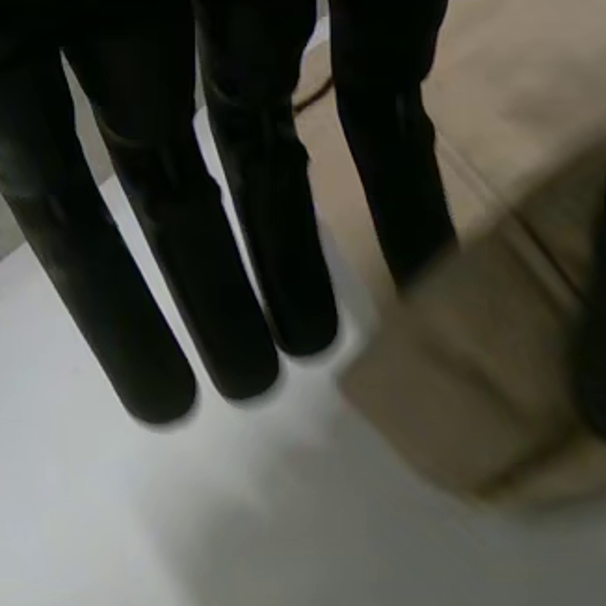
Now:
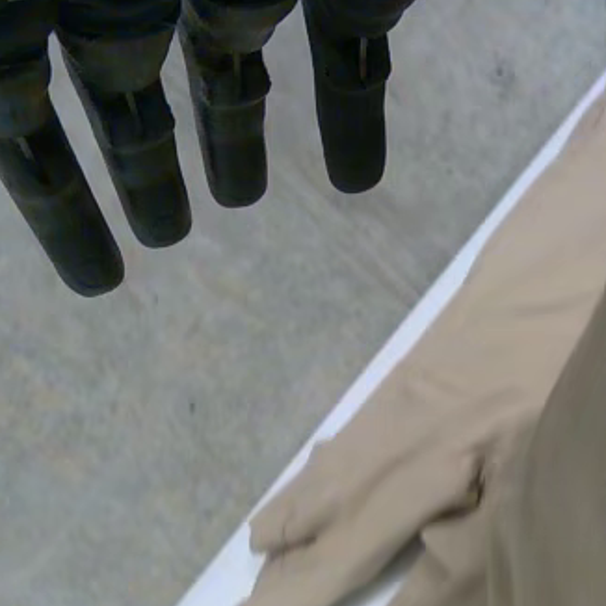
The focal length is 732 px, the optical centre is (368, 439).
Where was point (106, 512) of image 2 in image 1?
out of view
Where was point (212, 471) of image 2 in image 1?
out of view
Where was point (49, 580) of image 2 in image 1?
out of view
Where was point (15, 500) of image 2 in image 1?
out of view
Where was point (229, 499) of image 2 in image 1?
out of view
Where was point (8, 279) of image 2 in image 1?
out of view
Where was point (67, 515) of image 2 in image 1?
out of view
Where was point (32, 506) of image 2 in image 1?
out of view
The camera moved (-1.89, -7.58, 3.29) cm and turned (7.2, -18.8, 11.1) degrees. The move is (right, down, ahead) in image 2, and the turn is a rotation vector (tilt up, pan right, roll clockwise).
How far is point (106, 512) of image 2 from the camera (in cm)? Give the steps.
Match in image 1: out of view, so can't triangulate
Depth: about 63.8 cm
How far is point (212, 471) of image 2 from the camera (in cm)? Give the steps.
Match in image 1: out of view, so can't triangulate
Depth: about 65.8 cm
